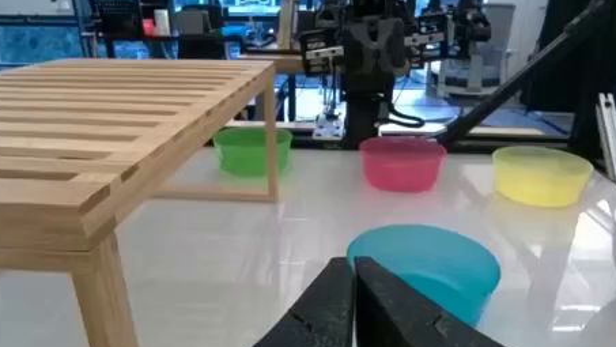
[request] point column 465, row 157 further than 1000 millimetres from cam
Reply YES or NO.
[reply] NO
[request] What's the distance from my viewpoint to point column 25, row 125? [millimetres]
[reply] 249 millimetres from the camera.
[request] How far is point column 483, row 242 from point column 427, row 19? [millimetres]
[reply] Best guess: 283 millimetres.
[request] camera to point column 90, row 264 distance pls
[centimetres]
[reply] About 16.1 centimetres.
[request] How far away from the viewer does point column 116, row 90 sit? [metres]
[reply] 0.345 metres.
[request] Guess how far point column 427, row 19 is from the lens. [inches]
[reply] The camera is 22.0 inches from point column 427, row 19.
